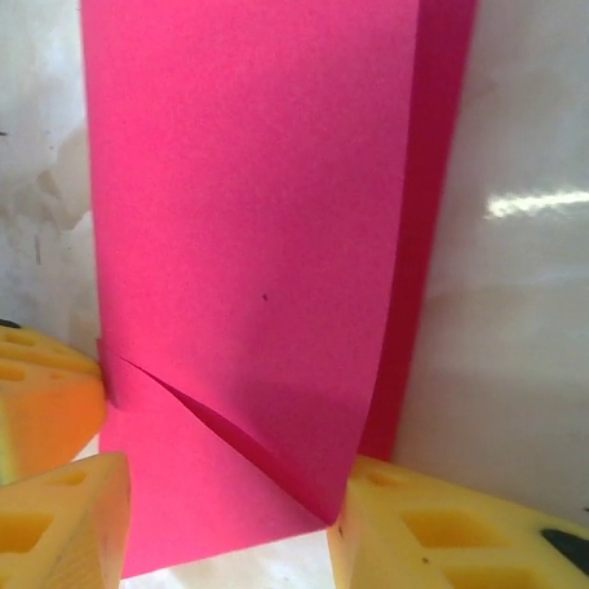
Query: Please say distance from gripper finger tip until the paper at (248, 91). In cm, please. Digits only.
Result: 7.3
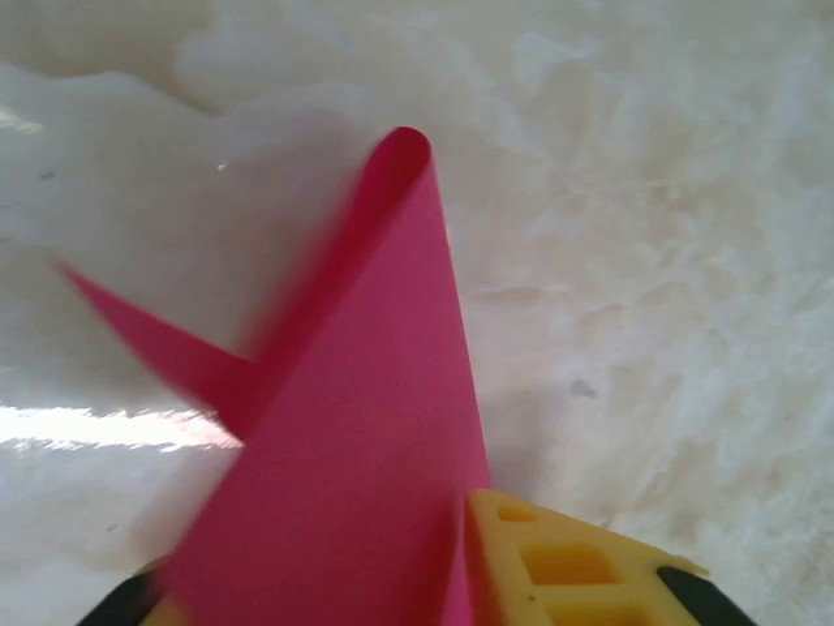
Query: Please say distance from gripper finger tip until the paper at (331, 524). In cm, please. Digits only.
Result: 2.1
